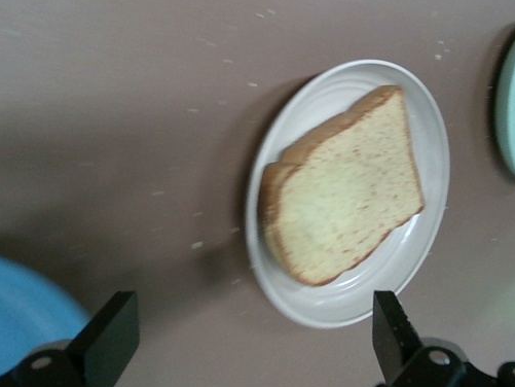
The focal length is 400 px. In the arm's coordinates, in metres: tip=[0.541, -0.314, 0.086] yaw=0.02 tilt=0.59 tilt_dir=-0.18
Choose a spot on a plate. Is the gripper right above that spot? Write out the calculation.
Plate: at (336, 304)
Spot straight below the gripper: (177, 225)
Offset right in the image ~ 0.117 m
Offset up in the image ~ -0.089 m
Image right, in the arm's axes = (cos(yaw), sin(yaw)) = (cos(0.02), sin(0.02)) = (1.000, 0.020)
Image up, in the arm's axes = (-sin(yaw), cos(yaw)) = (-0.020, 1.000)
Move = offset right * image right + offset up * image up = 0.117 * (1.000, 0.020) + (-0.089) * (-0.020, 1.000) = (0.119, -0.087) m
Target = tip + move = (0.541, -0.314) + (0.119, -0.087) = (0.660, -0.401) m
Distance to move = sqrt(0.119**2 + (-0.087)**2) = 0.147 m
Lined up (within 0.02 m)? 0.147 >= 0.02, so no
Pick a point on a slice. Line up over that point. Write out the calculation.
Slice: at (343, 185)
Spot straight below the gripper: (177, 225)
Offset right in the image ~ 0.120 m
Offset up in the image ~ 0.008 m
Image right, in the arm's axes = (cos(yaw), sin(yaw)) = (cos(0.02), sin(0.02)) = (1.000, 0.020)
Image up, in the arm's axes = (-sin(yaw), cos(yaw)) = (-0.020, 1.000)
Move = offset right * image right + offset up * image up = 0.120 * (1.000, 0.020) + 0.008 * (-0.020, 1.000) = (0.120, 0.010) m
Target = tip + move = (0.541, -0.314) + (0.120, 0.010) = (0.661, -0.304) m
Distance to move = sqrt(0.120**2 + 0.010**2) = 0.120 m
Already lined up (within 0.02 m)? 0.120 >= 0.02, so no
